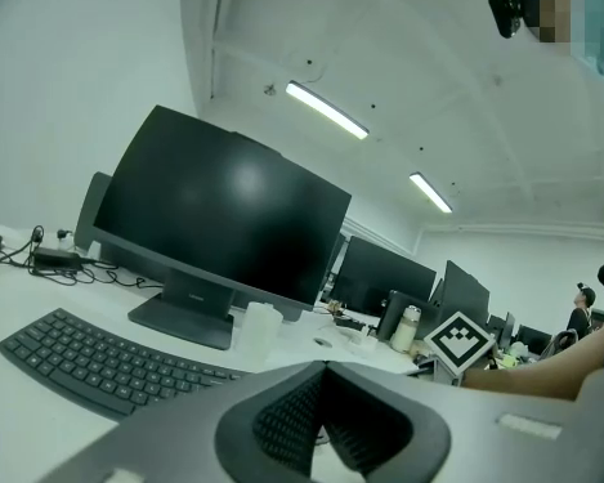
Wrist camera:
Operator: How far does the spot at pixel (307, 155) lie from the point of view of this shot, in m? Format: JSON
Robot: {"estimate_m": 3.609}
Operator: The spot at pixel (420, 180) and the spot at pixel (242, 152): which of them is farther from the lens? Format: JSON
Robot: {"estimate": "spot at pixel (420, 180)"}
Operator: Say which is more distant from the camera: the spot at pixel (356, 256) or the spot at pixel (263, 308). Format: JSON
Robot: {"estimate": "spot at pixel (356, 256)"}
